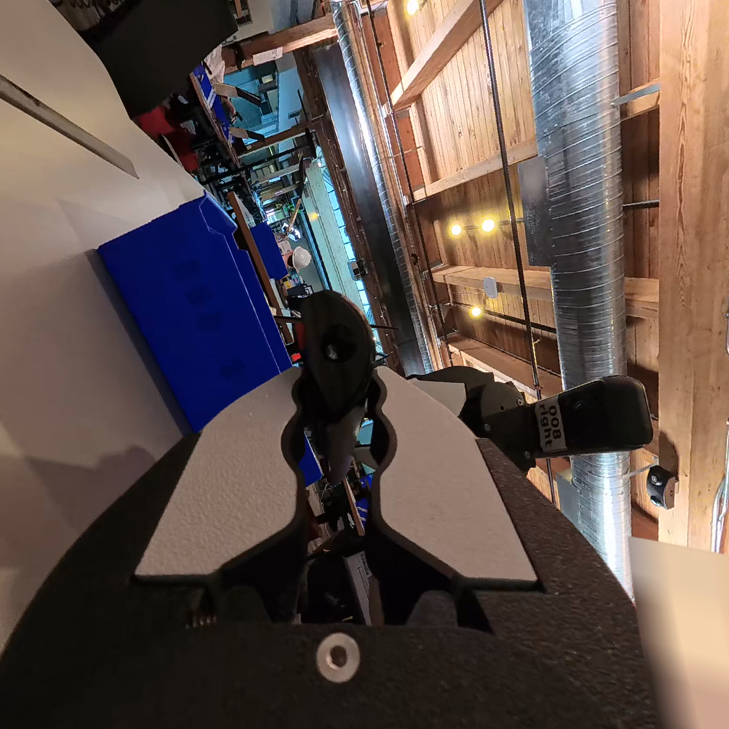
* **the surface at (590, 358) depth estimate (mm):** 2773
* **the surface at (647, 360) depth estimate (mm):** 3388
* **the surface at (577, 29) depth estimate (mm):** 2108
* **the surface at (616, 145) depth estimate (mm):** 2293
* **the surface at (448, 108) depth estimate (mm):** 5040
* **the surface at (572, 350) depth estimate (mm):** 2870
